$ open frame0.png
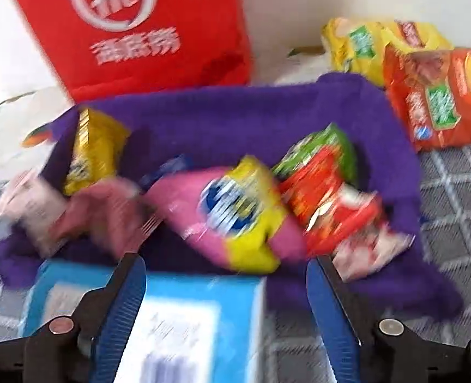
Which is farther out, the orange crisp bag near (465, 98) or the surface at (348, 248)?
The orange crisp bag near (465, 98).
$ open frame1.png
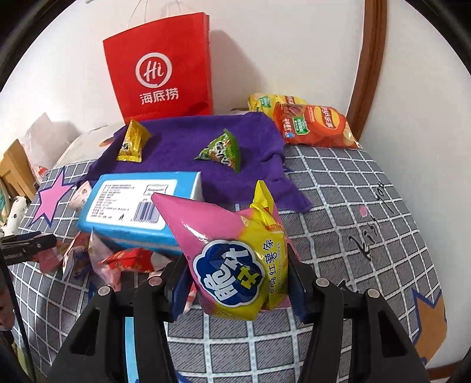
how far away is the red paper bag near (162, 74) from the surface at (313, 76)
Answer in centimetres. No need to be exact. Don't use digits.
Forty-one centimetres.
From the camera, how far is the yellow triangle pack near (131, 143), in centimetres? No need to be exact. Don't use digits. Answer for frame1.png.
Twenty-nine centimetres.
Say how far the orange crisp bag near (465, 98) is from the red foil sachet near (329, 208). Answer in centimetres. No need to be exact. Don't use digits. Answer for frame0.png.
Nineteen centimetres.
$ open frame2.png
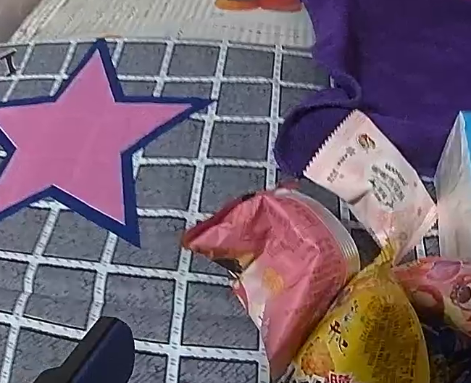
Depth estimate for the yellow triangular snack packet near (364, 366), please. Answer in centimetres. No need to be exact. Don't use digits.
Fourteen centimetres.
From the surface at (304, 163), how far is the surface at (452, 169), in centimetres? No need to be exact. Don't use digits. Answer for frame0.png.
Fifteen centimetres.
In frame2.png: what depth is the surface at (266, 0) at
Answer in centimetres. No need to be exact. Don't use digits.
Forty centimetres.
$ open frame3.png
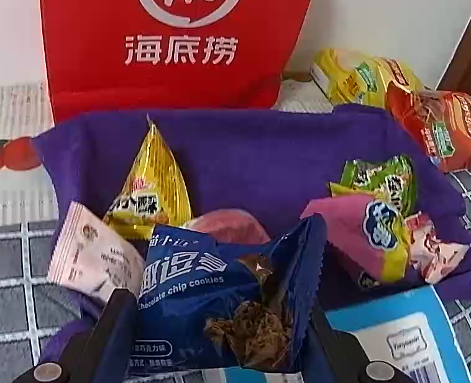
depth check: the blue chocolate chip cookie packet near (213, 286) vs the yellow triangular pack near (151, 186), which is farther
The yellow triangular pack.
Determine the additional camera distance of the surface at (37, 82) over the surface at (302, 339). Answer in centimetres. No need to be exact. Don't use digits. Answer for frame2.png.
Sixteen centimetres.
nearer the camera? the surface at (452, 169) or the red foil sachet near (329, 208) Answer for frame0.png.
The red foil sachet near (329, 208).
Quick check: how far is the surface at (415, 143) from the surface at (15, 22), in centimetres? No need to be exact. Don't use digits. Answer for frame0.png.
Fifty-four centimetres.
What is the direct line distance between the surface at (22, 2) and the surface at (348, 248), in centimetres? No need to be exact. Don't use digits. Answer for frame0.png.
Thirty-seven centimetres.
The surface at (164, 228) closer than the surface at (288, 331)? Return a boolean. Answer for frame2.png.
False
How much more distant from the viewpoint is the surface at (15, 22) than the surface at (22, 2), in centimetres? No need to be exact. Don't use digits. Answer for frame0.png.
Twelve centimetres.
